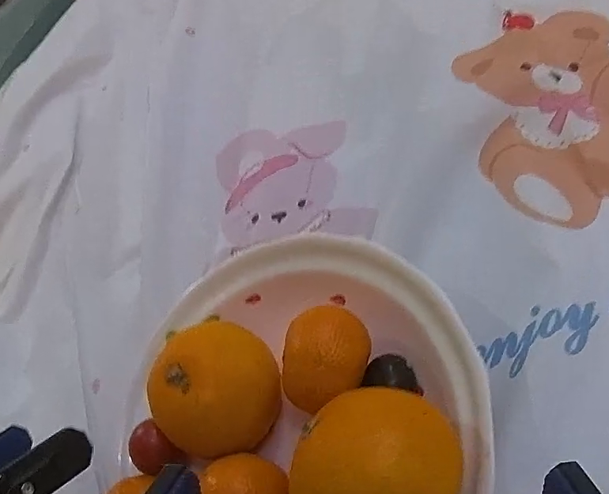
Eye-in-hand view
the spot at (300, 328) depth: 19.4 centimeters
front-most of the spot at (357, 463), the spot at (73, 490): the spot at (357, 463)
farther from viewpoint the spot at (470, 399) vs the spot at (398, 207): the spot at (398, 207)
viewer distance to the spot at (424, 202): 22.2 centimeters
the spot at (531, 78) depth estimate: 21.8 centimeters
